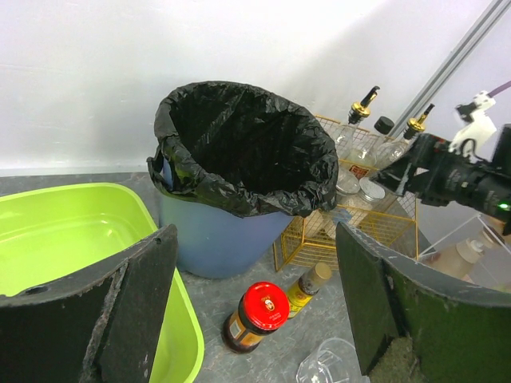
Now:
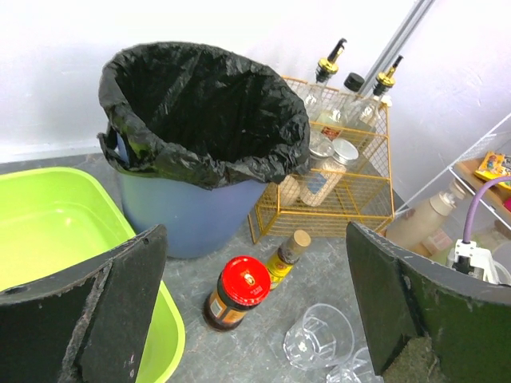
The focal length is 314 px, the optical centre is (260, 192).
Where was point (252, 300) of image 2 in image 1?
[270, 325]
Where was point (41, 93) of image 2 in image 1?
[102, 117]
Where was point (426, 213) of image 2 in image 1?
[452, 258]
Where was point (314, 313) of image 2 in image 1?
[330, 346]
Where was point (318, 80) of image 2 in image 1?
[350, 122]
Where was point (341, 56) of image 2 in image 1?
[373, 101]
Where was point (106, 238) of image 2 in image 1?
hidden
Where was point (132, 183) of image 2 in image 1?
[172, 204]
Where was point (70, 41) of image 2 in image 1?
[132, 75]
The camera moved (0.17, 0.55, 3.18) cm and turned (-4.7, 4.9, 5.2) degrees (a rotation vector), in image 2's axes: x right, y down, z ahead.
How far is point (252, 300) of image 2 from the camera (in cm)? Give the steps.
Match in image 1: (270, 325)
Lens distortion: small
With the camera's turn undone = (270, 325) rotated by (4.7, -4.9, -5.2) degrees = (254, 295)
Parallax in y = 295 - 300 = -5 px, too small to triangulate
Estimated depth ~ 39.0 cm
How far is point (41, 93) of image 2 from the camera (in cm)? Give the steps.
Match in image 1: (102, 117)
Lens distortion: small
With the camera's turn undone = (102, 117) rotated by (4.7, -4.9, -5.2) degrees = (55, 102)
Parallax in x = 55 - 41 = 14 px
Pixels from centre = 55 - 260 = -205 px
Depth = (focal length * move right - pixels from centre * move ahead) / parallax = (314 * 0.17 - (-205) * 3.18) / 14 = (53.38 - (-651.9)) / 14 = 705.28 / 14 = 50.4 cm
